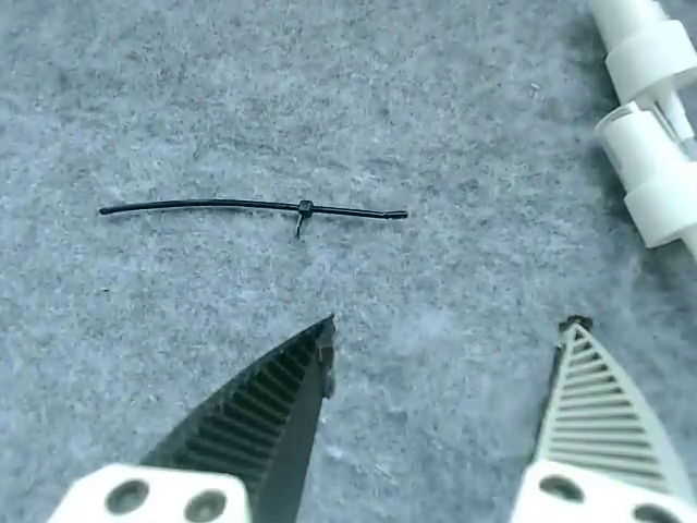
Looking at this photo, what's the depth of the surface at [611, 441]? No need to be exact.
0.09 m.
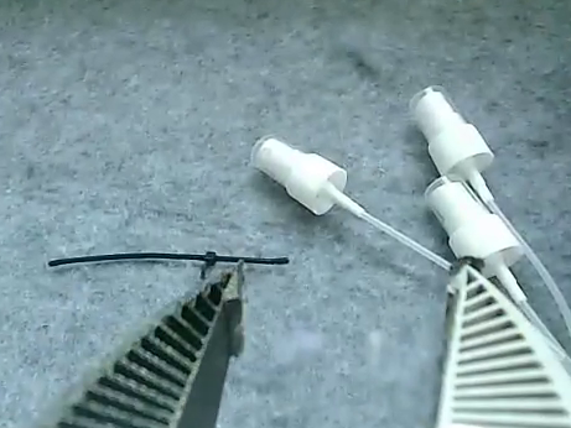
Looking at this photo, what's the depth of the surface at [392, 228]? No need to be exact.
0.24 m.
